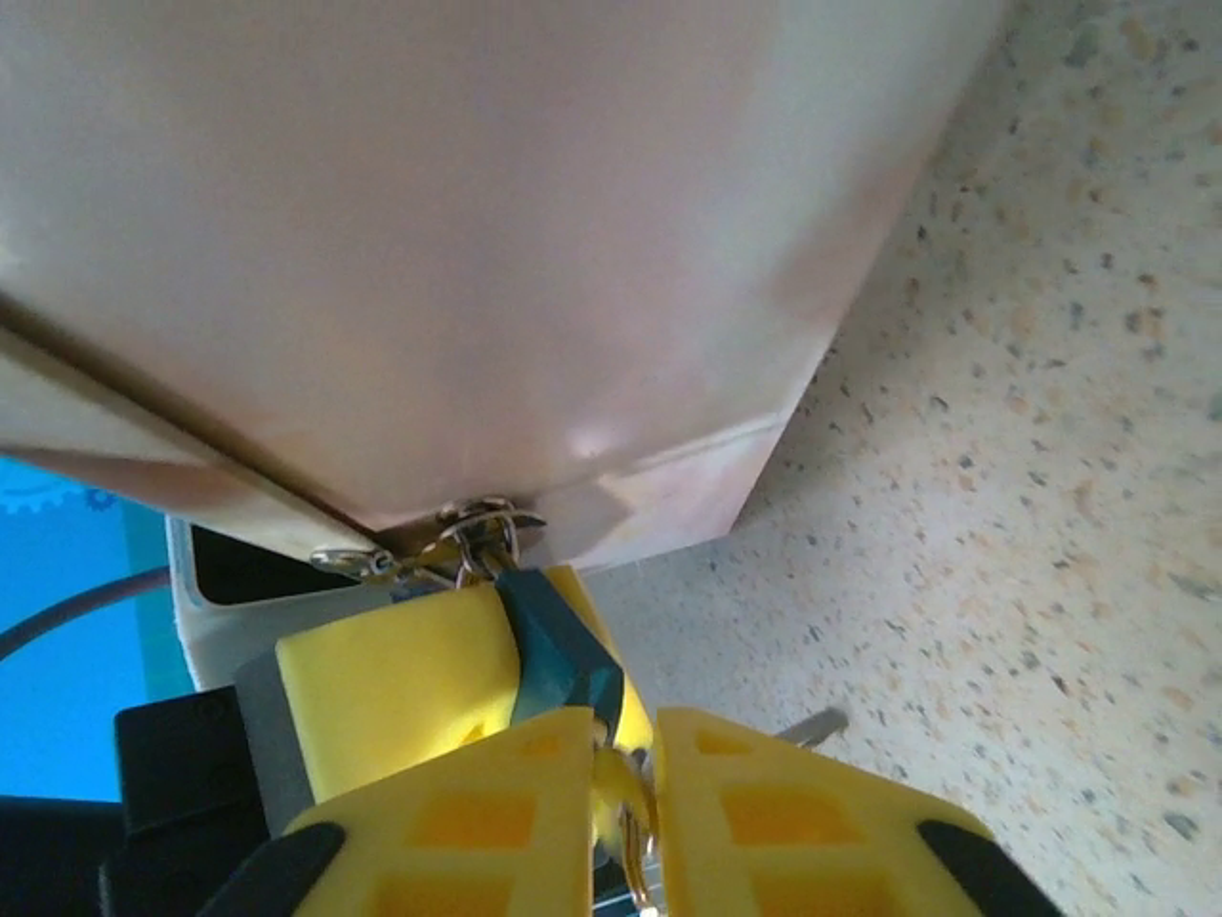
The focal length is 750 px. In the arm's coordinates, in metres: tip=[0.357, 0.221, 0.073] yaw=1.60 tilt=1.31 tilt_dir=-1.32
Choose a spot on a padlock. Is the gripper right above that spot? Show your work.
Padlock: at (558, 640)
Spot straight below the gripper: (1062, 627)
Error right in the image ≈ -0.014 m
Error up in the image ≈ 0.005 m
Image right, in the arm's axes = (cos(yaw), sin(yaw)) = (cos(1.60), sin(1.60)) = (-0.029, 1.000)
Image up, in the arm's axes = (-sin(yaw), cos(yaw)) = (-1.000, -0.029)
Move = error right × image right + error up × image up = -0.014 × (-0.029, 1.000) + 0.005 × (-1.000, -0.029) = (-0.005, -0.014) m
Target = tip + move = (0.357, 0.221) + (-0.005, -0.014) = (0.352, 0.207) m
Length of the move = √((-0.005)² + (-0.014)²) = 0.015 m
Lined up (within 0.02 m)? 0.015 < 0.02, so yes
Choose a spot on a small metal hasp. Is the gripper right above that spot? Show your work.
Small metal hasp: at (449, 535)
Spot straight below the gripper: (1062, 627)
Error right in the image ≈ -0.039 m
Error up in the image ≈ 0.005 m
Image right, in the arm's axes = (cos(yaw), sin(yaw)) = (cos(1.60), sin(1.60)) = (-0.029, 1.000)
Image up, in the arm's axes = (-sin(yaw), cos(yaw)) = (-1.000, -0.029)
Move = error right × image right + error up × image up = -0.039 × (-0.029, 1.000) + 0.005 × (-1.000, -0.029) = (-0.004, -0.039) m
Target = tip + move = (0.357, 0.221) + (-0.004, -0.039) = (0.353, 0.182) m
Length of the move = √((-0.004)² + (-0.039)²) = 0.039 m
Lined up (within 0.02 m)? 0.039 ≥ 0.02, so no
